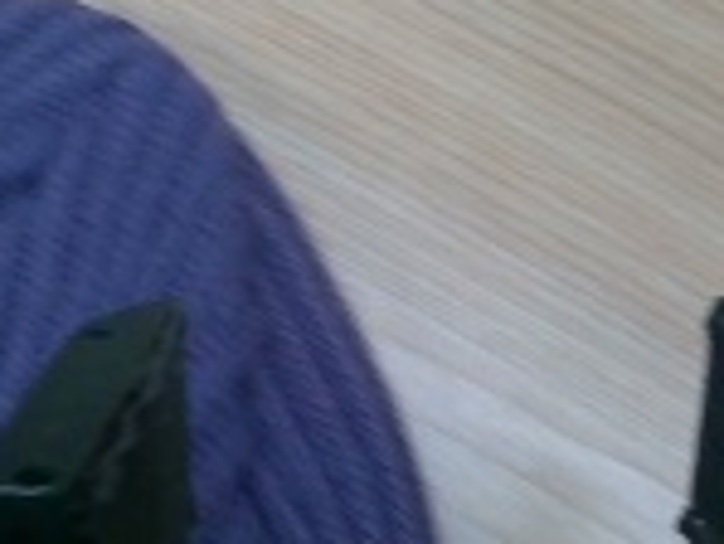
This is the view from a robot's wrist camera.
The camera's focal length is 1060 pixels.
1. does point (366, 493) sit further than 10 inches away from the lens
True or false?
False
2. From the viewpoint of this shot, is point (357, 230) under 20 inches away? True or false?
True
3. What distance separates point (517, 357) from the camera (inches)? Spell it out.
Six inches
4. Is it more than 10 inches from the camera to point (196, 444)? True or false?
False
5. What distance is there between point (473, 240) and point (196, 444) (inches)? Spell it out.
Two inches
